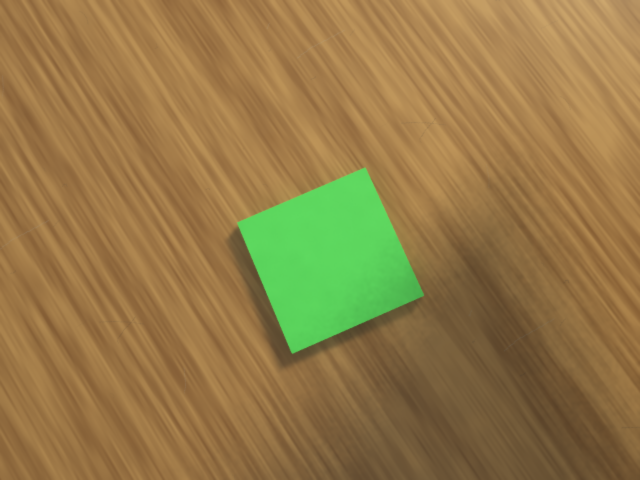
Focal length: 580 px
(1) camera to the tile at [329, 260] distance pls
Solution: 25.2 cm
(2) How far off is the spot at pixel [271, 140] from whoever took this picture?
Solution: 26.5 cm
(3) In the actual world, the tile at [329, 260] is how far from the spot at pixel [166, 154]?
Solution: 8.9 cm
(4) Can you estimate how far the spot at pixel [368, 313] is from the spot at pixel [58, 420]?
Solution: 14.1 cm
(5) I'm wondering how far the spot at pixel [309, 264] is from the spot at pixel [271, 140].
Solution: 6.0 cm
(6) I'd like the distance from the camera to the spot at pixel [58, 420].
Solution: 25.0 cm
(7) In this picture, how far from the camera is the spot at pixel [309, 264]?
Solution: 25.2 cm
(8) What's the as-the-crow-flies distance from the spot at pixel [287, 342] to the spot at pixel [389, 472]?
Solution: 6.9 cm
